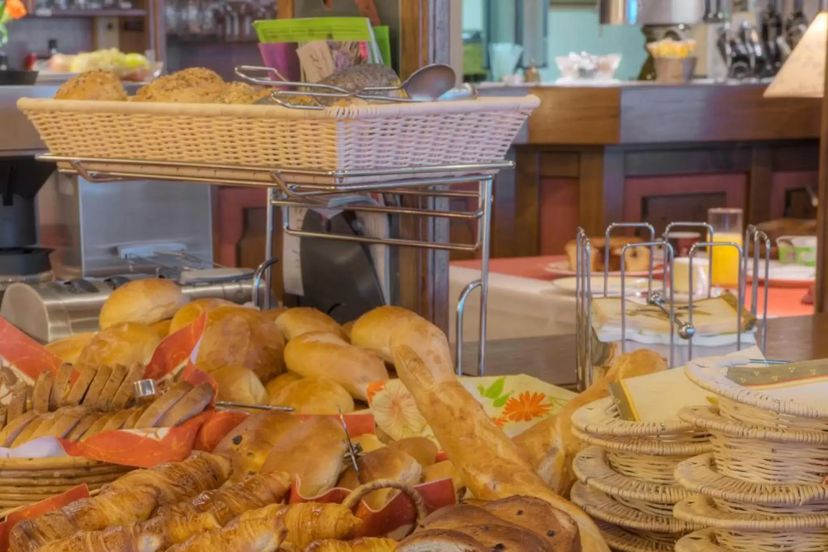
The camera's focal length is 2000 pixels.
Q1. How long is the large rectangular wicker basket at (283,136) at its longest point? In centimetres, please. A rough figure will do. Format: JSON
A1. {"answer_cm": 50}

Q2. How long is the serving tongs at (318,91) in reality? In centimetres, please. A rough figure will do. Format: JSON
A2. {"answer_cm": 25}

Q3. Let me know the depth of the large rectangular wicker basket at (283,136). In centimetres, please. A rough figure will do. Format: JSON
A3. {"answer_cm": 203}

